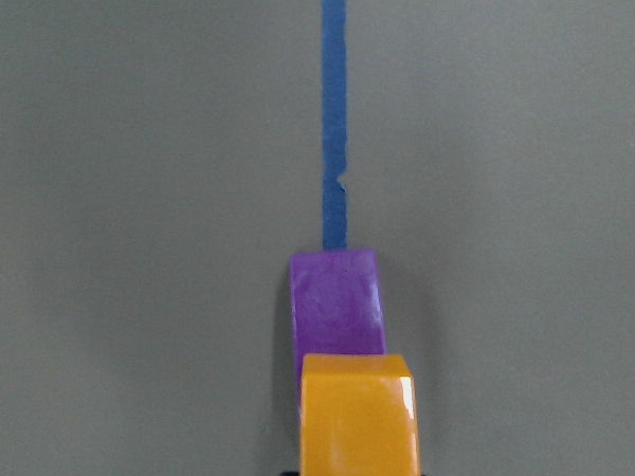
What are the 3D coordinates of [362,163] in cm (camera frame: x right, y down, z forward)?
(1.8, -3.0, 19.7)

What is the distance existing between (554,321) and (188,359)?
14.9 cm

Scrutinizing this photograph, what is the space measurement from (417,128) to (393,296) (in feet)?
0.23

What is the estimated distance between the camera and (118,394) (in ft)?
0.67

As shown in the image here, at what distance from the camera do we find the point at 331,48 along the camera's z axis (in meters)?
0.20

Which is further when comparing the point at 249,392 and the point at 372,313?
the point at 249,392

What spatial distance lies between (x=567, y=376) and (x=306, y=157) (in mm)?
137

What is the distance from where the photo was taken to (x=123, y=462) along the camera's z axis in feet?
0.67

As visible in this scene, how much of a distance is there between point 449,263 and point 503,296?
0.99 inches

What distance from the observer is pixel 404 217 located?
19.7cm

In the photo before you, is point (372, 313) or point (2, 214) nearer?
point (372, 313)

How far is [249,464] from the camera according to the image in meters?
0.20

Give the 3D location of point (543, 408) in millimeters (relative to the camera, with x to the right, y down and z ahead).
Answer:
(91, 69, 197)

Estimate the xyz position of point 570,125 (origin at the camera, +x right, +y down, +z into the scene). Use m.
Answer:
(0.100, -0.045, 0.194)

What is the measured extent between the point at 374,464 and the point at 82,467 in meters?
0.14

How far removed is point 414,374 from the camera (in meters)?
0.20

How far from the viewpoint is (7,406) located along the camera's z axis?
0.20 meters

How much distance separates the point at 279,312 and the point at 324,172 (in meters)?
0.06

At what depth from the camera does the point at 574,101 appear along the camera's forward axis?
194 mm

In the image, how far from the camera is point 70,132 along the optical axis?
201mm
